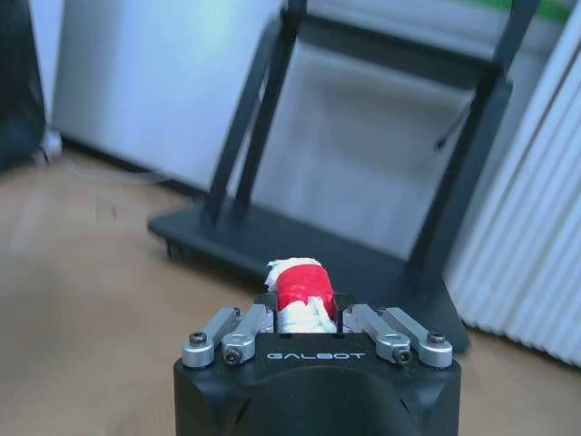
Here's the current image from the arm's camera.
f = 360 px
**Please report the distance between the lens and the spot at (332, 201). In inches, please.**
Roughly 44 in.

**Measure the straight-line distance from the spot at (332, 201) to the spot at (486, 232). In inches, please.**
Roughly 17 in.

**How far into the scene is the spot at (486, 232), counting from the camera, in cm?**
It's about 87 cm away.

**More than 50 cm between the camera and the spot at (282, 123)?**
yes

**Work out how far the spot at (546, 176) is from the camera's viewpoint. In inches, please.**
32 in or so.

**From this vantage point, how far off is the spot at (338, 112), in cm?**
Approximately 105 cm.

